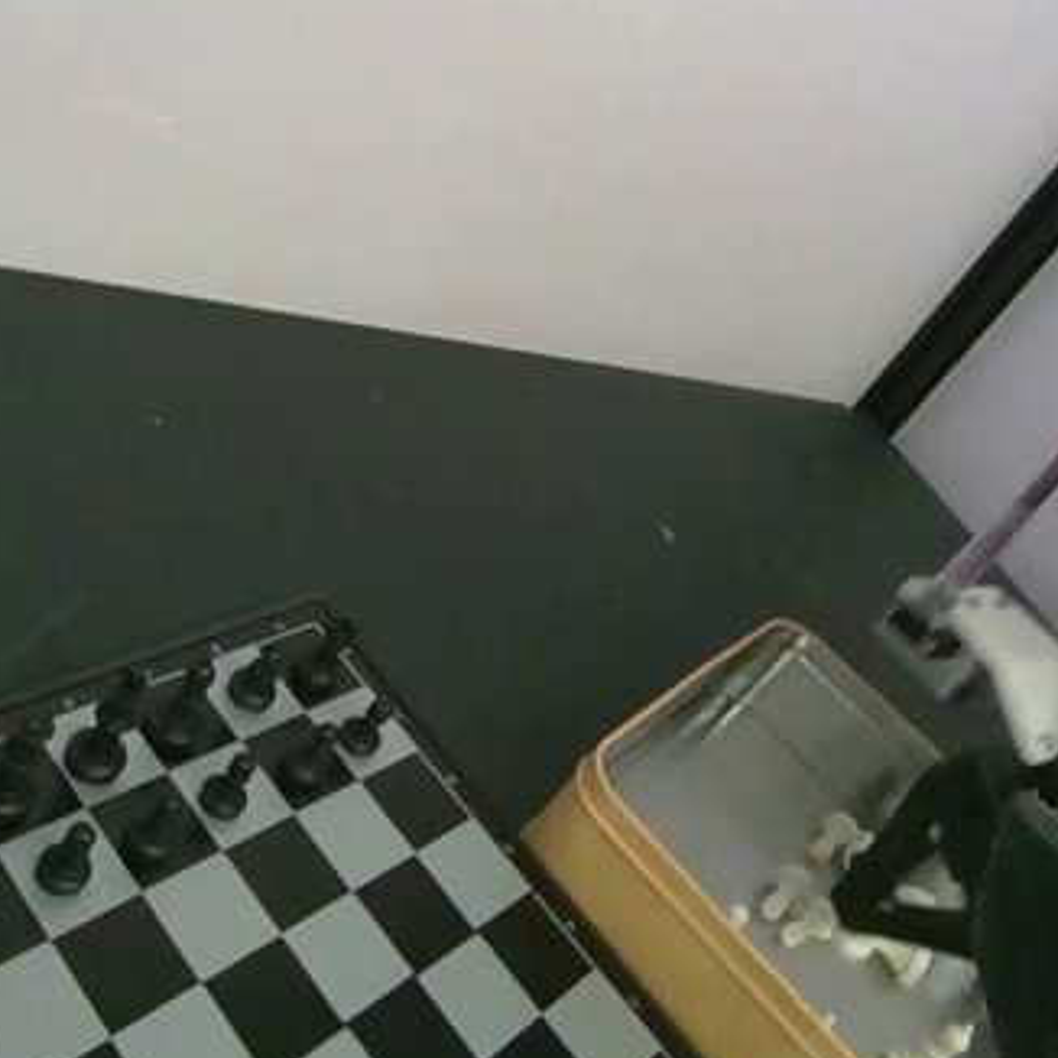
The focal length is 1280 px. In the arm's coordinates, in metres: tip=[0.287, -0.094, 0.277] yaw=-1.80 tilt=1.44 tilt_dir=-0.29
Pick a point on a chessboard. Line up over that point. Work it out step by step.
Chessboard: at (329, 994)
Going straight down, the gripper lands: below the image
Error right in the image ~ 0.093 m
Error up in the image ~ 0.157 m
Image right, in the arm's axes = (cos(yaw), sin(yaw)) = (cos(-1.80), sin(-1.80)) = (-0.227, -0.974)
Image up, in the arm's axes = (-sin(yaw), cos(yaw)) = (0.974, -0.227)
Move = error right * image right + error up * image up = 0.093 * (-0.227, -0.974) + 0.157 * (0.974, -0.227) = (0.132, -0.126) m
Target = tip + move = (0.287, -0.094) + (0.132, -0.126) = (0.419, -0.220) m
Distance to move = sqrt(0.132**2 + (-0.126)**2) = 0.182 m
Lined up before the move (within 0.02 m)? 0.182 >= 0.02, so no
